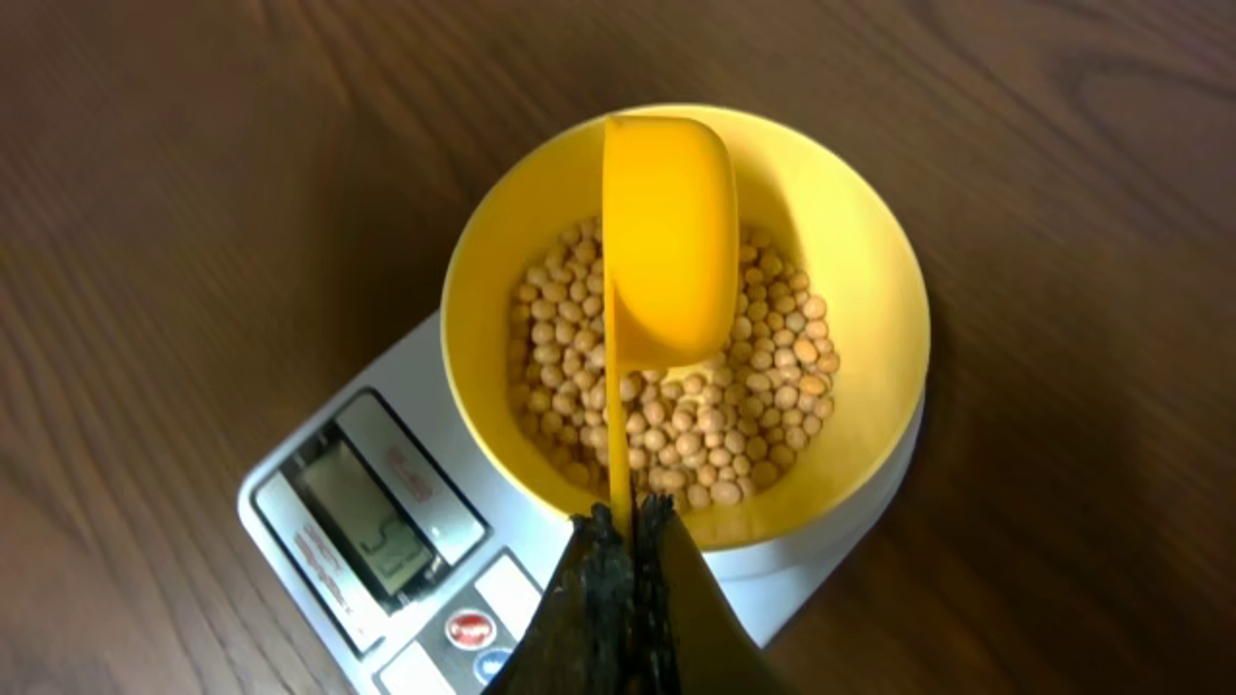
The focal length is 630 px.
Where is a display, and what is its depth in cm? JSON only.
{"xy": [337, 479], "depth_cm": 20.5}
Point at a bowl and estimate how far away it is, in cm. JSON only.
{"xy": [804, 195], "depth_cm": 17.6}
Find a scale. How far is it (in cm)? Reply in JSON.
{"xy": [410, 547], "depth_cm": 19.6}
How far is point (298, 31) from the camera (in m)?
0.303
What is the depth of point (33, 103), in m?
0.291
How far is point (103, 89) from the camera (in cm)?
29.3
